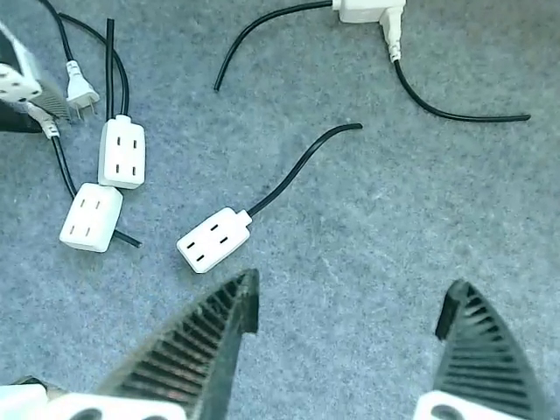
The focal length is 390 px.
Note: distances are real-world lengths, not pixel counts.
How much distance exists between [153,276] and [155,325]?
36 millimetres

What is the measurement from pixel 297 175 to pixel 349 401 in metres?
0.172

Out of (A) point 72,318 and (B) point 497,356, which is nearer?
(B) point 497,356

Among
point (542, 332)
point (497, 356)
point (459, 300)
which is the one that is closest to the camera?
point (497, 356)

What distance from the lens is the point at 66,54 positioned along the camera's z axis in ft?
1.091

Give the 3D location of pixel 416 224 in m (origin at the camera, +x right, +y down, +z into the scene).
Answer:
(0.098, 0.011, 0.303)

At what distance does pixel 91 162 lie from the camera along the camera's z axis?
0.321m

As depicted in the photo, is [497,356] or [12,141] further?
[12,141]

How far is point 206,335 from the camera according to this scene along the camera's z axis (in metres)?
0.098

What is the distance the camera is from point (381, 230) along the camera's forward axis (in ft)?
0.995

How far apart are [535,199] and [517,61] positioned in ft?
0.373

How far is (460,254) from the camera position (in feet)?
0.980

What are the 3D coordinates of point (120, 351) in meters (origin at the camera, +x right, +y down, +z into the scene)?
(-0.127, 0.106, 0.298)

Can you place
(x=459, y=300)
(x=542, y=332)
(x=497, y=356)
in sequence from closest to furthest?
(x=497, y=356) → (x=459, y=300) → (x=542, y=332)

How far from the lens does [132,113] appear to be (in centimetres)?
32.5

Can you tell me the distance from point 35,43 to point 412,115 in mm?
326

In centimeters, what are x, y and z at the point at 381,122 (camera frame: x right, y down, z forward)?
(7.3, -7.0, 31.7)

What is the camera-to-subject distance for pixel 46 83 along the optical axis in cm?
28.0

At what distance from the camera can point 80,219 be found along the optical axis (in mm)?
288

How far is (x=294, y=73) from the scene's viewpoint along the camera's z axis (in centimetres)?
32.6

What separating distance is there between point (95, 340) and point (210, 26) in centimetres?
26.9

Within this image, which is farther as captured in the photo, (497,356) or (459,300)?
(459,300)

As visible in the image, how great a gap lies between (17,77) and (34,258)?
5.49 inches
